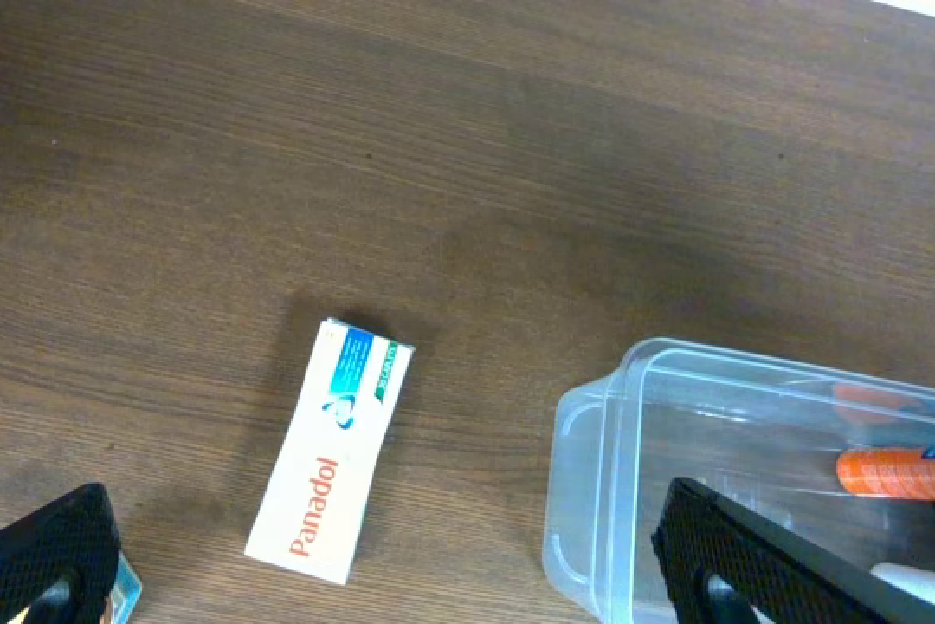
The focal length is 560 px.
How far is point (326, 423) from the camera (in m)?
0.282
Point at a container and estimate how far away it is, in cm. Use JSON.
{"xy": [743, 422], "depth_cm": 34.4}
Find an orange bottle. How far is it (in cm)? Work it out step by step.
Location: (885, 474)
Endpoints: (890, 448), (890, 496)
Apparent size = 496 - 448 = 48 px
Physical size ≈ 2.7 cm
Distance from the camera = focal length * physical size / apparent size = 560 * 2.7 / 48 = 31.5 cm
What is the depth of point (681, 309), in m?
0.361
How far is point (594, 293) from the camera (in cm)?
35.5
